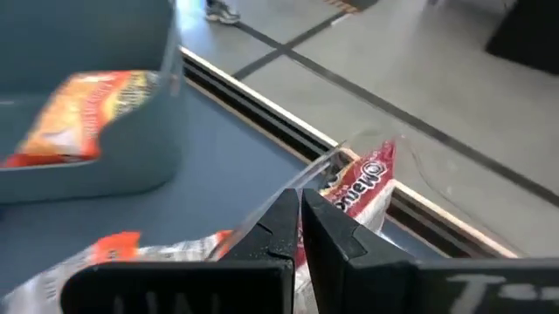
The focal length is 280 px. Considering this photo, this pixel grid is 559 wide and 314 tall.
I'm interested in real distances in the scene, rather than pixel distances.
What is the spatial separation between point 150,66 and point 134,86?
0.221 ft

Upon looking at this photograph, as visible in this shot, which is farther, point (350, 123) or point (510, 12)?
point (510, 12)

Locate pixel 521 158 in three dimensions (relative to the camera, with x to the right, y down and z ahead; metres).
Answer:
(1.199, 0.015, 1.387)

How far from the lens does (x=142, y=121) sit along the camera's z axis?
0.683 feet

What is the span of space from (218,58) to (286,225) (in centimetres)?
185.2

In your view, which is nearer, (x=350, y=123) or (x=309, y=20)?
(x=350, y=123)

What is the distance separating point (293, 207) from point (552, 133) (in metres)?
2.018

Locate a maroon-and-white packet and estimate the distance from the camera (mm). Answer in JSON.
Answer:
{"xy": [362, 184], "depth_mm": 168}

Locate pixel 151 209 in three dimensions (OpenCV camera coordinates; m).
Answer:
(-0.122, 0.053, 0.274)

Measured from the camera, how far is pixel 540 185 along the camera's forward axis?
1.295 metres

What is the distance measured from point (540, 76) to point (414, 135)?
1.061 meters

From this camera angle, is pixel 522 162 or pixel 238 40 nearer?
pixel 522 162

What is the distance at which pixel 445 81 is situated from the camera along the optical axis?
67.63 inches

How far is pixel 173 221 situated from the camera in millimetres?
267

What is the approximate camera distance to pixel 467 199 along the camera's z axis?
4.099ft

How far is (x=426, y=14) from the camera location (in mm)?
2203

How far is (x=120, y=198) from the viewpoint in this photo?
0.920 ft

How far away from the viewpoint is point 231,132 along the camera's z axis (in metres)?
0.334
